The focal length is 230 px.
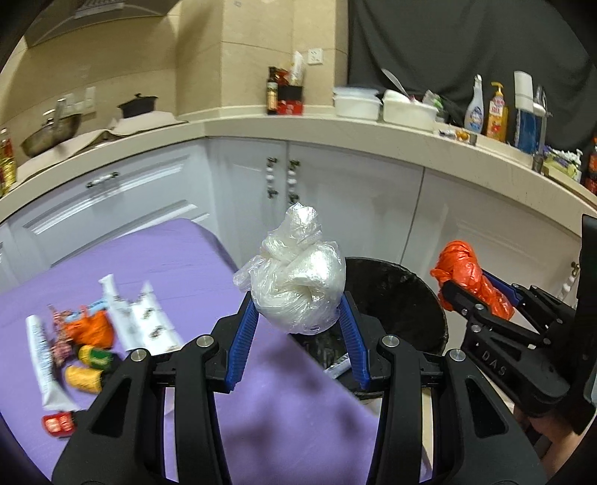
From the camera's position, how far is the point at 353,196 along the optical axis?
1.649 feet

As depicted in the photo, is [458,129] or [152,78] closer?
[458,129]

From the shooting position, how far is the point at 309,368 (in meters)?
0.176

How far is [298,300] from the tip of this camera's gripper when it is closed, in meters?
0.022

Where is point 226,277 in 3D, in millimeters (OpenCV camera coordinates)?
(-92, 45, 274)

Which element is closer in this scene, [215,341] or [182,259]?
[215,341]

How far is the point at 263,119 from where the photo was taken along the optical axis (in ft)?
1.742

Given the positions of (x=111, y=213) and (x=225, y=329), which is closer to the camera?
(x=225, y=329)

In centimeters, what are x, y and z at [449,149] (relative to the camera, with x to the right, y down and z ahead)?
(24.9, -15.2, 30.1)

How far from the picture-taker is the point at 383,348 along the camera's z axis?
7.1 cm

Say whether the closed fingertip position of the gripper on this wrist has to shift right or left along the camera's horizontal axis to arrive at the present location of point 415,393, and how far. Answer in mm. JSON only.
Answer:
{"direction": "right", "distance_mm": 33}

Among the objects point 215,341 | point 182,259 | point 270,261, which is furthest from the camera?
point 182,259

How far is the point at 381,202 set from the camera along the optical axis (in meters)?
0.464

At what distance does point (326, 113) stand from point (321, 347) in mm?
999

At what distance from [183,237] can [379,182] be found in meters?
0.390

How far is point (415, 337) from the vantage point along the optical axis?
35.0cm

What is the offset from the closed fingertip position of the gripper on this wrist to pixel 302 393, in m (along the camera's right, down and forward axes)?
(0.002, 0.087, 0.024)

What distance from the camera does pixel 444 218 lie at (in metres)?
0.384

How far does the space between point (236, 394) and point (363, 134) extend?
0.441 m

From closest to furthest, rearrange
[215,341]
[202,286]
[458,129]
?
[215,341]
[202,286]
[458,129]

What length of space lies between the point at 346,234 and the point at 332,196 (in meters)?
0.099

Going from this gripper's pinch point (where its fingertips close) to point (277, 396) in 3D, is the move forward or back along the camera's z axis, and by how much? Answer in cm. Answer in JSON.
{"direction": "forward", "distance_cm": 2.0}

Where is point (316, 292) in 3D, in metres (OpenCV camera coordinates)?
(0.008, 0.025, 0.109)

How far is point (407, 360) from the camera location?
0.207ft

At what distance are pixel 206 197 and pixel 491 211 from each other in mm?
918

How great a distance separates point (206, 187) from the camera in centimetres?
84.6

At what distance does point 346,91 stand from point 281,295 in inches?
31.87
